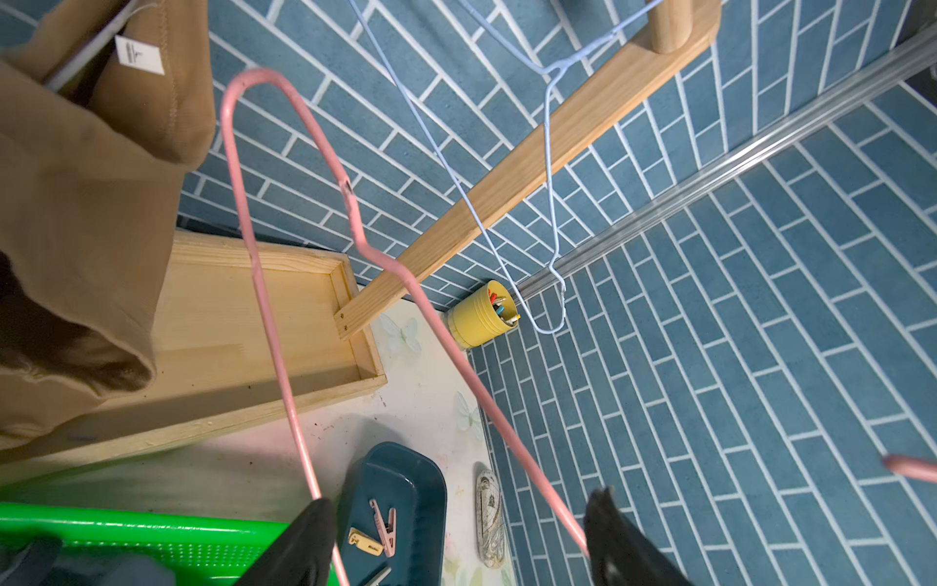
Q: How far the fingers are from the green basket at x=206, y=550 in mm? Format: JSON
A: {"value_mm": 343}
